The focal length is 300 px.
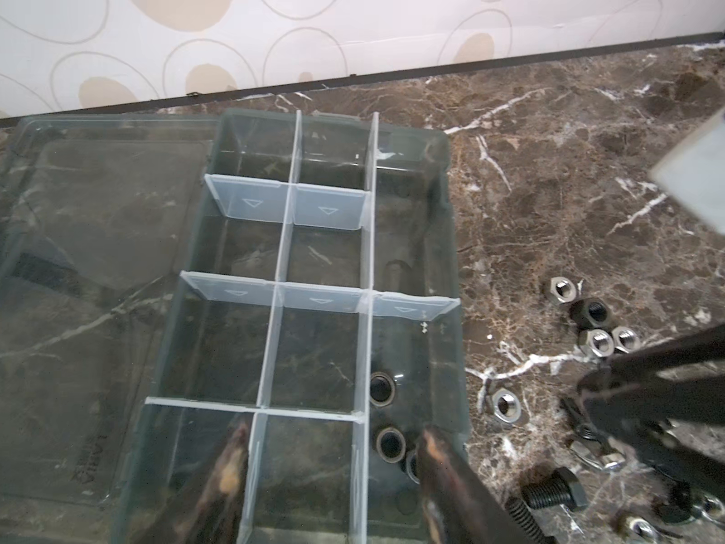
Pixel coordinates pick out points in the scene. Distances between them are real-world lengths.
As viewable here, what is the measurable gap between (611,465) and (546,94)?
14.20 inches

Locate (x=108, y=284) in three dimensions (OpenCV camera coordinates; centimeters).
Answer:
(-21.0, 1.0, 23.2)

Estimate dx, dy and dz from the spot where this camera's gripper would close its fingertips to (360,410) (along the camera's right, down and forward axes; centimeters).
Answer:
(0.7, 3.2, 9.9)

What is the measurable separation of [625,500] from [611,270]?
0.573 feet

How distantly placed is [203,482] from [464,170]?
1.078ft

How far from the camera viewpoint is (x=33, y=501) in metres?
0.179

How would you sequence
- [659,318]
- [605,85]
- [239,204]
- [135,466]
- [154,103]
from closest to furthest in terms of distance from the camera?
[135,466] → [239,204] → [659,318] → [154,103] → [605,85]

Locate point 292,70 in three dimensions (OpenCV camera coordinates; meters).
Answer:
(-0.086, -0.227, 0.358)

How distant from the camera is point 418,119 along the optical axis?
345 mm

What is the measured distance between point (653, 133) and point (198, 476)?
20.55 inches

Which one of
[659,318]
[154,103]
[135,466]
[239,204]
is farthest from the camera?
[154,103]

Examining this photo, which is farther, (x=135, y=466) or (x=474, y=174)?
(x=474, y=174)

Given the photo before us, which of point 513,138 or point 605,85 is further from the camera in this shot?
point 605,85

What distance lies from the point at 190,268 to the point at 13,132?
0.268 m

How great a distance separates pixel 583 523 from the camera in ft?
0.756

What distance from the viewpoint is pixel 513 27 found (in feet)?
1.330

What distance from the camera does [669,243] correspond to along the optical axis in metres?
0.329

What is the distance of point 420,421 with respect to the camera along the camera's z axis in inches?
9.16

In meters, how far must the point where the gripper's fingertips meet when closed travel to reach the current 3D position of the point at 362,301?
0.129

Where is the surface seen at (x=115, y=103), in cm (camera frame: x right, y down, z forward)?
(-28.1, -18.0, 31.8)

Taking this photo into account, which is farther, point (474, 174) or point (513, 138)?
point (513, 138)

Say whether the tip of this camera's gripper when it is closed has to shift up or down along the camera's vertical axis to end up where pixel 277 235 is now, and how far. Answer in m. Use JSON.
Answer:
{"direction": "up", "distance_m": 0.081}

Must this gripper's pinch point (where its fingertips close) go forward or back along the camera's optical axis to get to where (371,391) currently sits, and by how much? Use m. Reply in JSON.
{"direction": "forward", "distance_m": 0.129}

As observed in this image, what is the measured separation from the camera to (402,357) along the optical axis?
24.7 centimetres

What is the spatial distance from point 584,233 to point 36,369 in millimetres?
483

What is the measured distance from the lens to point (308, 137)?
27.5 centimetres

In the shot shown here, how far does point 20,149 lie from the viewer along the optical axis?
0.255 metres
